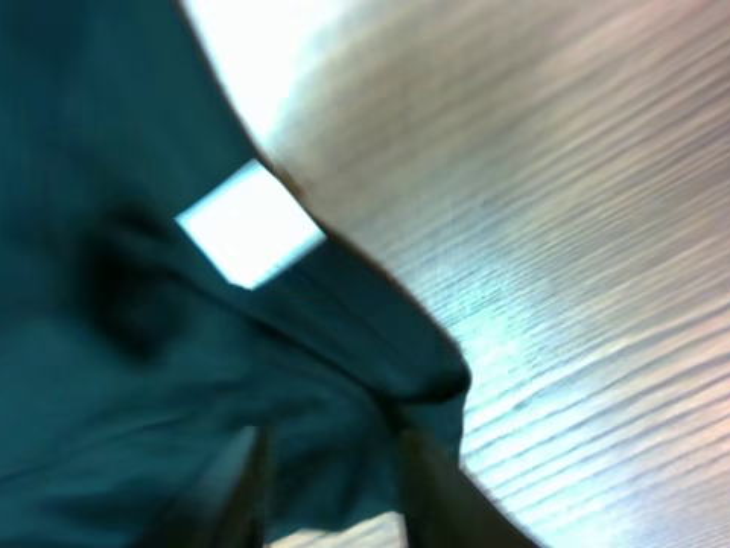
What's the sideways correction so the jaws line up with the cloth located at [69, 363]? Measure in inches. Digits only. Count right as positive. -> -3.6
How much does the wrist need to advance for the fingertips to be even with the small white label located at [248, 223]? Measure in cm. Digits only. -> 7.1
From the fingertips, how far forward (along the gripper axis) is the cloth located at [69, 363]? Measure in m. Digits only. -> 0.070
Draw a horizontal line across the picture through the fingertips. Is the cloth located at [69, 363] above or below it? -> Above.
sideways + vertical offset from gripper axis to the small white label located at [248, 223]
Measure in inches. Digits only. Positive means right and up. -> -1.0, 0.9
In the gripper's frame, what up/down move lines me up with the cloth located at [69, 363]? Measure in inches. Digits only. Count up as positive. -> -1.1
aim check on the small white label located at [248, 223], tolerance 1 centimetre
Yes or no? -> No.
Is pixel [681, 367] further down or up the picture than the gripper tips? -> Up.
